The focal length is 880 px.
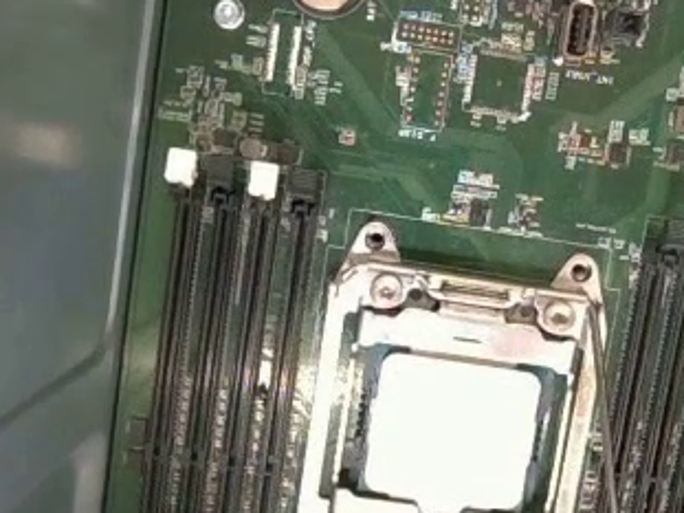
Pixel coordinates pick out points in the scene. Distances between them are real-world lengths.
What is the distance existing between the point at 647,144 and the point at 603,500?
0.10m

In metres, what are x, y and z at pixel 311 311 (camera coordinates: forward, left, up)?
(0.239, 0.008, -0.015)

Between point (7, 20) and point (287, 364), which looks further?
point (287, 364)

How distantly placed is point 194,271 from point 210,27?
6.5cm

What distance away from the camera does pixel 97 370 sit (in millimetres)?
232

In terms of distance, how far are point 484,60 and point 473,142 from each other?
0.02 m

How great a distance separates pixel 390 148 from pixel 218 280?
5.8cm

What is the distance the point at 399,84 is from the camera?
0.23m

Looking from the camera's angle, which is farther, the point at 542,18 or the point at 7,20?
the point at 542,18

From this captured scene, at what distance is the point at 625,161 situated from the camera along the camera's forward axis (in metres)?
0.23

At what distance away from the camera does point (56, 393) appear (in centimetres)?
20.8

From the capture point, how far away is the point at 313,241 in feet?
0.77

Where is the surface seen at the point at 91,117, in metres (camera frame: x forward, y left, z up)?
(0.202, 0.056, 0.031)

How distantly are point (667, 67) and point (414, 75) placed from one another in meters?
0.07

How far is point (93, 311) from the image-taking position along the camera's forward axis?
224 mm

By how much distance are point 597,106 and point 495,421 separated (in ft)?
0.29

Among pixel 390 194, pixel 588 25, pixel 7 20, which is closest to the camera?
pixel 7 20

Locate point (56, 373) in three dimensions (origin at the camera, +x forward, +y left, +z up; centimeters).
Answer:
(20.6, 6.5, -2.6)

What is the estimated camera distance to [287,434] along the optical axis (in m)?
0.24

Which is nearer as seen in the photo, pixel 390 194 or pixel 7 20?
pixel 7 20

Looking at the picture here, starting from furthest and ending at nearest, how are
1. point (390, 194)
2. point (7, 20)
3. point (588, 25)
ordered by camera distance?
point (390, 194), point (588, 25), point (7, 20)

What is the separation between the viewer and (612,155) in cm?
22.7

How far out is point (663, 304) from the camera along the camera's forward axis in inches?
9.02
